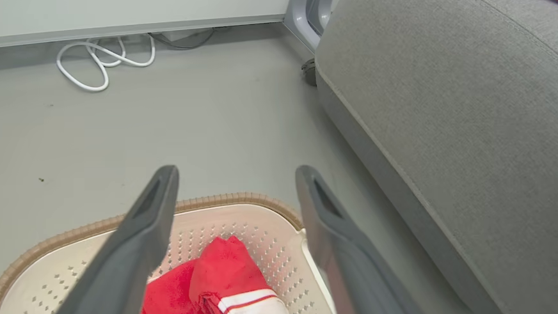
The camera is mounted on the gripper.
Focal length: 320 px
- what is distance of the surface at (135, 66) to the camera
Report lengths in cm. Just the number.
= 64.0
- What is the depth value of the surface at (501, 45), in cm? Just the number.
= 34.0
- distance from camera to the surface at (226, 30), in cm? Just the number.
= 80.7
